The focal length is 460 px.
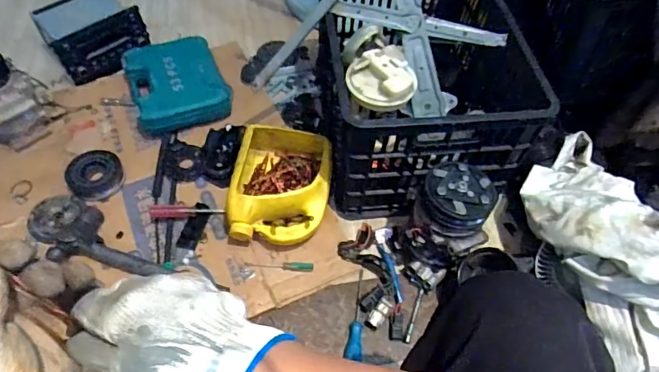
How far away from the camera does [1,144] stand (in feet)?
3.28

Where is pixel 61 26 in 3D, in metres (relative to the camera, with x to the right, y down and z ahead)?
(-0.619, -0.367, 1.071)

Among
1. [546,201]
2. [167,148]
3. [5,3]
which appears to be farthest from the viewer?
[5,3]

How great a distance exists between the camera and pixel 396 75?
78.0cm

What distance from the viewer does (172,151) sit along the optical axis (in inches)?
38.71

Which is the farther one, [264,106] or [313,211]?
[264,106]

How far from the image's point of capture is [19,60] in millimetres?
1200

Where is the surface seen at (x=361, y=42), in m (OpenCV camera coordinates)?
(0.074, -0.327, 1.059)

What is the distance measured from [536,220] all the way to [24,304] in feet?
2.46

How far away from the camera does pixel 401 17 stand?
32.66 inches

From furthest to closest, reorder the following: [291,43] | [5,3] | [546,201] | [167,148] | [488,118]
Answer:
[5,3] > [167,148] > [291,43] > [546,201] > [488,118]

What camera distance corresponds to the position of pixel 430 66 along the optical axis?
0.86 meters

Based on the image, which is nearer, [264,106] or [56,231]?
[56,231]

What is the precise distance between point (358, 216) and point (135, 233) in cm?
43.0

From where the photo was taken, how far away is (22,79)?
972 mm

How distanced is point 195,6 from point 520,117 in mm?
1021

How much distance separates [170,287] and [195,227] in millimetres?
597

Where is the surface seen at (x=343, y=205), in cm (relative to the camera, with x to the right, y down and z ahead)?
(2.6, 3.7, 87.8)

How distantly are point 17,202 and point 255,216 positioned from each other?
1.602 feet

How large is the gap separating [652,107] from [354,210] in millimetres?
529

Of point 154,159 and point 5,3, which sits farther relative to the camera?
point 5,3

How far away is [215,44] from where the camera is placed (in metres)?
1.24

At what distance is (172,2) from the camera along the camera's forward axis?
1357 millimetres
